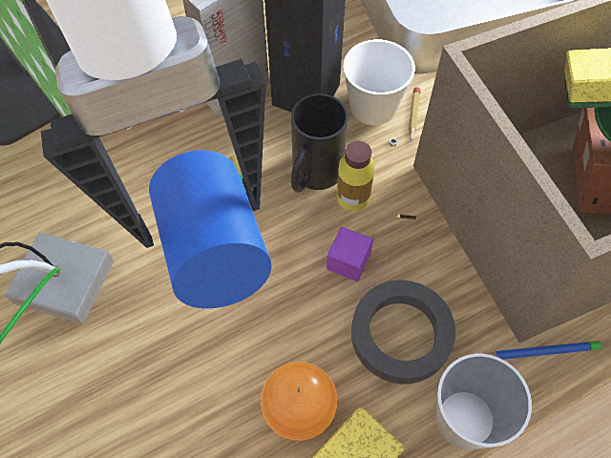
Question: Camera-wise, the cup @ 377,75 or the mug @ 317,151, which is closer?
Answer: mug

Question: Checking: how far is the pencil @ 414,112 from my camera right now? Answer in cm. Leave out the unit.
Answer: 91.2

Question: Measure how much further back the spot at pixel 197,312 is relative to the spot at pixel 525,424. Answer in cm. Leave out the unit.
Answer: 14.8

